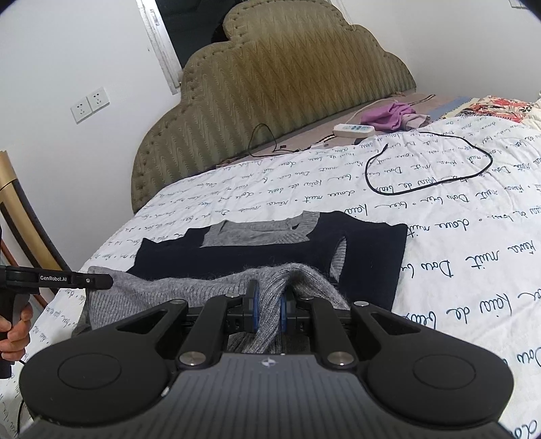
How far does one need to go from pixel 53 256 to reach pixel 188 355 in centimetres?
104.8

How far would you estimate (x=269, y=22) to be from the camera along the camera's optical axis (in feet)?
3.158

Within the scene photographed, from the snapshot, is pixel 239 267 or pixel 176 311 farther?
pixel 239 267

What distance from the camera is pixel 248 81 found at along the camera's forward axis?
3.375ft

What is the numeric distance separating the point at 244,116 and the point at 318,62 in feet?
1.817

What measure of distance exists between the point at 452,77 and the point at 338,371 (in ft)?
7.183

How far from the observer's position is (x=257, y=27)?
37.42 inches

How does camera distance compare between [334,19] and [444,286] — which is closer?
[444,286]

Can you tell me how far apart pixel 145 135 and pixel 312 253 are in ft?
3.185

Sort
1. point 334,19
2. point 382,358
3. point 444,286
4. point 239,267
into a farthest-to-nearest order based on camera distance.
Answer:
point 334,19
point 239,267
point 444,286
point 382,358

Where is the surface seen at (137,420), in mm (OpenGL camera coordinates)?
(-25, -38, -33)

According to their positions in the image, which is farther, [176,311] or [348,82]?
[348,82]

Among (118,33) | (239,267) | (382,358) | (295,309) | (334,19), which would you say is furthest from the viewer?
(334,19)

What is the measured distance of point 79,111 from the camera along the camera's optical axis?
0.771 metres

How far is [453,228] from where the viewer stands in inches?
9.98

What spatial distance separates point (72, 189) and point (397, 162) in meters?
1.177

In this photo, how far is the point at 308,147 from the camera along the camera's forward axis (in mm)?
912

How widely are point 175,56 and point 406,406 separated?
1.312 m

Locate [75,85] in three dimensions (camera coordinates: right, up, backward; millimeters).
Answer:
(-827, 610, -720)

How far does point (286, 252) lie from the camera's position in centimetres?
32.1

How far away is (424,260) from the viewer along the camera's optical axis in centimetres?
23.8

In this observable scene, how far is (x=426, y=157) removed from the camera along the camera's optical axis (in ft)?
1.415

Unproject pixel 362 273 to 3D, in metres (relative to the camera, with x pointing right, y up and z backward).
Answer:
(0.101, -0.051, -0.250)
